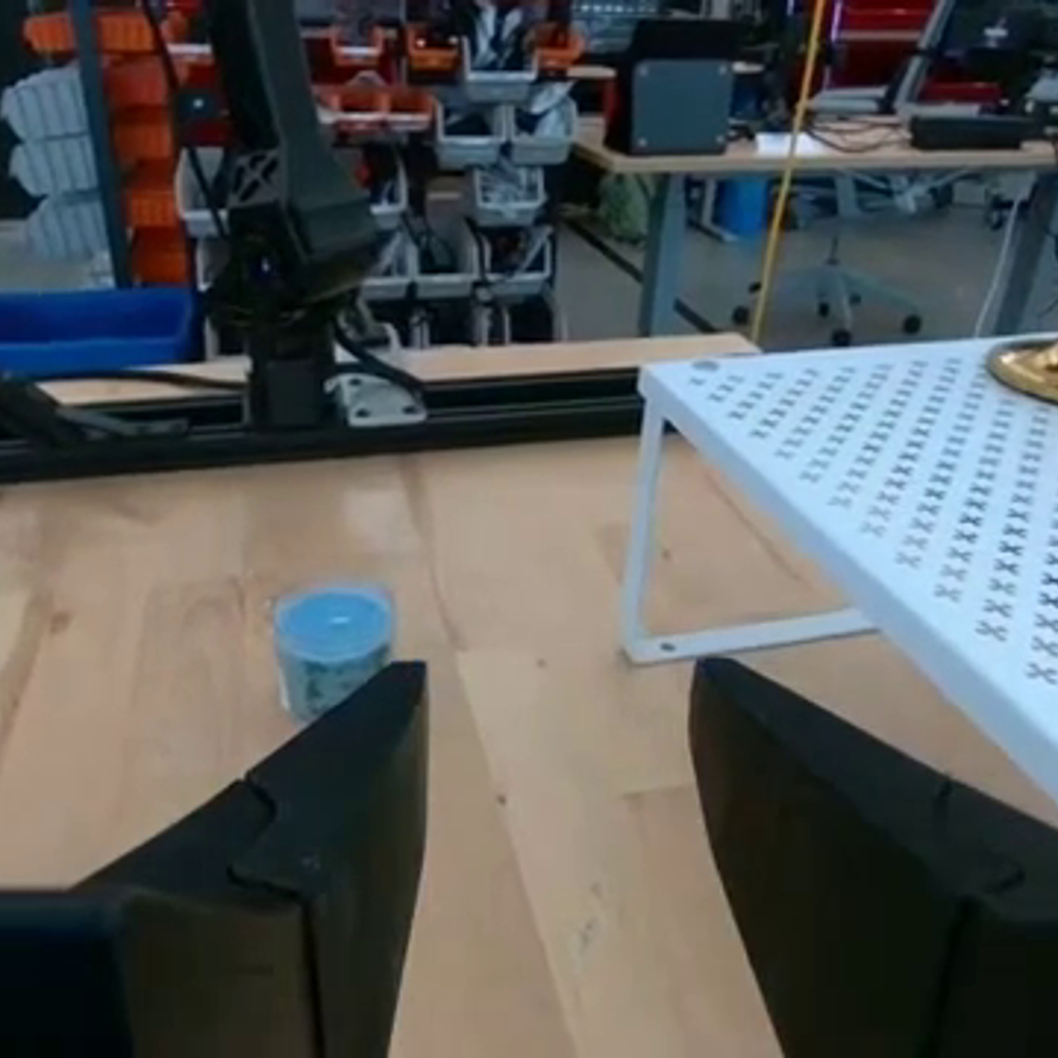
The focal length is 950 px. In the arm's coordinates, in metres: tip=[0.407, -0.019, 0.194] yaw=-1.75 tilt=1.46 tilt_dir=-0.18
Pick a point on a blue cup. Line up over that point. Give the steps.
Blue cup: at (330, 639)
Spot straight below the gripper: below the picture
Error right in the picture ≈ -0.067 m
Error up in the picture ≈ 0.234 m
Picture right, in the arm's axes = (cos(yaw), sin(yaw)) = (cos(-1.75), sin(-1.75)) = (-0.178, -0.984)
Picture up, in the arm's axes = (-sin(yaw), cos(yaw)) = (0.984, -0.178)
Move = error right · picture right + error up · picture up = -0.067 · (-0.178, -0.984) + 0.234 · (0.984, -0.178) = (0.242, 0.024) m
Goal = tip + move = (0.407, -0.019) + (0.242, 0.024) = (0.649, 0.005) m
Distance to move = √(0.242² + 0.024²) = 0.243 m
Lined up to begin with (within 0.02 m)? 0.243 ≥ 0.02, so no
